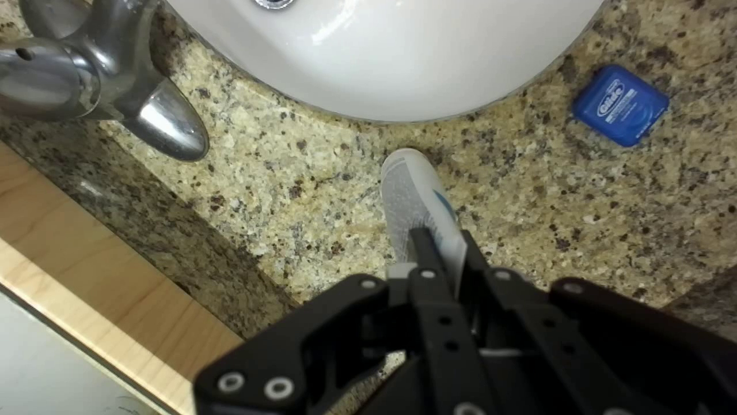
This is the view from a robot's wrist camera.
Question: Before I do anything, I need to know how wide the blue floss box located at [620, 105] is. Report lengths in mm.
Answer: 49 millimetres

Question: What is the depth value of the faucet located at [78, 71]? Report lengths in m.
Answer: 0.248 metres

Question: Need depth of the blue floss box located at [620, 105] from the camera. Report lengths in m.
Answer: 0.284 metres

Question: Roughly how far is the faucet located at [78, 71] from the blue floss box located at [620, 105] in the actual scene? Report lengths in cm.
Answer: 34.2 centimetres

